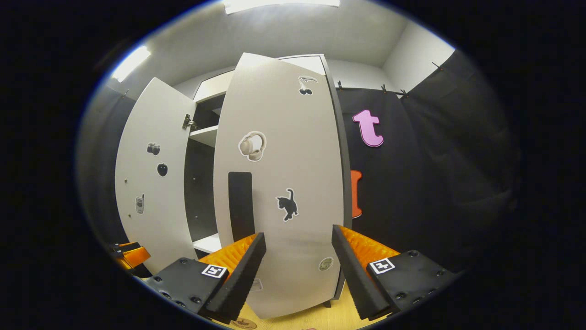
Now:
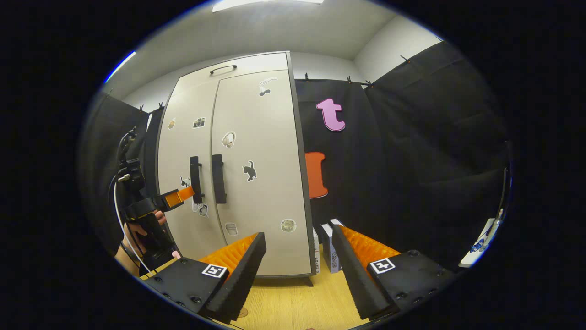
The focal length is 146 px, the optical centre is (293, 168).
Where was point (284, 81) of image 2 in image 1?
[323, 86]
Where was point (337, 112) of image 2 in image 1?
[374, 125]
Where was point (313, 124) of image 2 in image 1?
[350, 138]
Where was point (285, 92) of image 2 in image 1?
[325, 98]
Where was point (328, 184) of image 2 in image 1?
[362, 204]
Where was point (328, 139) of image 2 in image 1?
[365, 156]
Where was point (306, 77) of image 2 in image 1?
[339, 85]
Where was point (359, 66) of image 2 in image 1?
[390, 74]
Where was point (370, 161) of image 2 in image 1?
[408, 179]
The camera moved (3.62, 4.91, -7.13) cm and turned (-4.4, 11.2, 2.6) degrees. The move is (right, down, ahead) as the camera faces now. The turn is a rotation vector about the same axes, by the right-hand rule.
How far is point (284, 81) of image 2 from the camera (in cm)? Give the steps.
Same point in image 1: (323, 86)
Lens distortion: too large to triangulate
Depth ≈ 39.9 cm
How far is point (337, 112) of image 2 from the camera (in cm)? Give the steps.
Same point in image 1: (374, 125)
Lens distortion: too large to triangulate
Depth ≈ 92.2 cm
